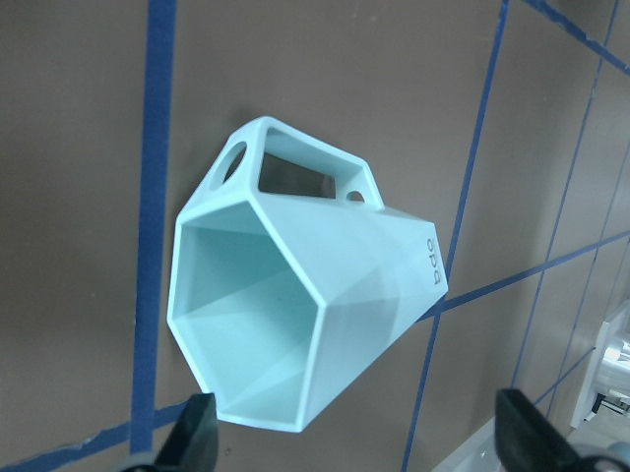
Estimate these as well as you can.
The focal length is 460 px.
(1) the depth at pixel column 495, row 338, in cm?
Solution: 48.3 cm
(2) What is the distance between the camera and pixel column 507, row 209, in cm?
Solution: 41.0 cm
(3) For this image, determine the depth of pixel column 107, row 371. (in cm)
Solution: 17.3 cm
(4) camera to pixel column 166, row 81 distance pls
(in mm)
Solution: 160 mm
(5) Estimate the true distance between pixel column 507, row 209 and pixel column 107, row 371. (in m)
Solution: 0.353 m
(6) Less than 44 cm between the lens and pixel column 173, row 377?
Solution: yep
